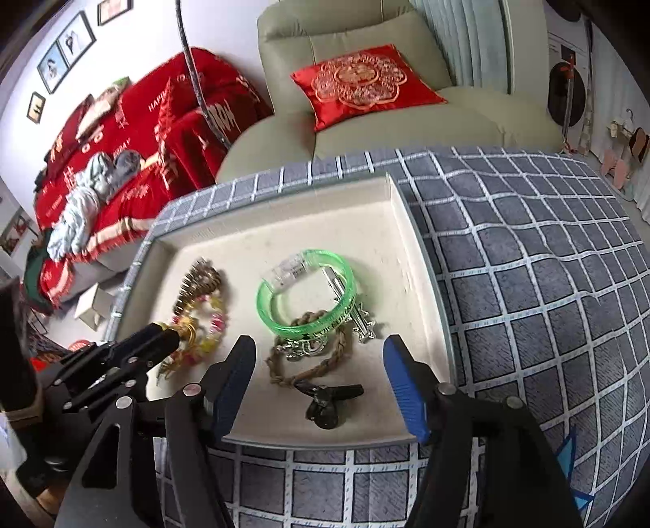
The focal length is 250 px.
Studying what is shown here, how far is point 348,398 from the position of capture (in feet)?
0.452

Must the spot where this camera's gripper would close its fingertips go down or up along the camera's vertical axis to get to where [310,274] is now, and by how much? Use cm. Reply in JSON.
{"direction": "up", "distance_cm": 3.9}

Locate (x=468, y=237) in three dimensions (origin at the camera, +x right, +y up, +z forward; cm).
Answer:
(13.0, 3.5, 18.7)

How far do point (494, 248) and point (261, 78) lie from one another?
1.488m

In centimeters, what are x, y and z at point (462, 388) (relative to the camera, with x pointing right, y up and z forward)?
(9.0, -7.0, 12.7)

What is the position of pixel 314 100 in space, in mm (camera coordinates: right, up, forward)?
(-11, 565, 656)

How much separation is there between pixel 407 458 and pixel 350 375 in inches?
2.69

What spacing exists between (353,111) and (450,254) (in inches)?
23.57

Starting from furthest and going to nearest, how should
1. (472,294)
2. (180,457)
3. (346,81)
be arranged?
1. (346,81)
2. (472,294)
3. (180,457)

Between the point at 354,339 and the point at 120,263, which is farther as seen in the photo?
the point at 120,263

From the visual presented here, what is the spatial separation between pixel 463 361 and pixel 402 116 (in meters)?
0.631

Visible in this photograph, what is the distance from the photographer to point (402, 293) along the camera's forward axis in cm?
17.7

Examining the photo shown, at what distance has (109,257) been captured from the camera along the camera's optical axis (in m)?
0.982

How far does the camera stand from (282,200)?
23.7 cm

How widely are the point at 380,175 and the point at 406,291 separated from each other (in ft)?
0.360

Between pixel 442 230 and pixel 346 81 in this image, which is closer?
pixel 442 230

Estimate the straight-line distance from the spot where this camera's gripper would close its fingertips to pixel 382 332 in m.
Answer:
0.055

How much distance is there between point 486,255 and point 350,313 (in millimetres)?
125

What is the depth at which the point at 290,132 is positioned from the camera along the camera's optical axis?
0.603 m

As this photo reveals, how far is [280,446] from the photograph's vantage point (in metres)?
0.109

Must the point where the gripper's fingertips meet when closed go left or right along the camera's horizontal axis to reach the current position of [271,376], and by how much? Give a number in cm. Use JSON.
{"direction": "left", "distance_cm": 3.4}

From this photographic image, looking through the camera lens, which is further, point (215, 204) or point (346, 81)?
point (346, 81)

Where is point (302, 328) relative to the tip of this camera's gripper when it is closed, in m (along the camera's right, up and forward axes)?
(-0.011, 0.004, 0.028)

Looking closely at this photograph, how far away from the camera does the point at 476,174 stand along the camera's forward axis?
22.5 centimetres

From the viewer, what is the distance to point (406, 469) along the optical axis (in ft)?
0.359

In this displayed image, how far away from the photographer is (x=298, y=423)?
14.3 centimetres

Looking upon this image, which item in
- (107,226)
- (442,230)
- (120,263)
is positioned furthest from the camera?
(120,263)
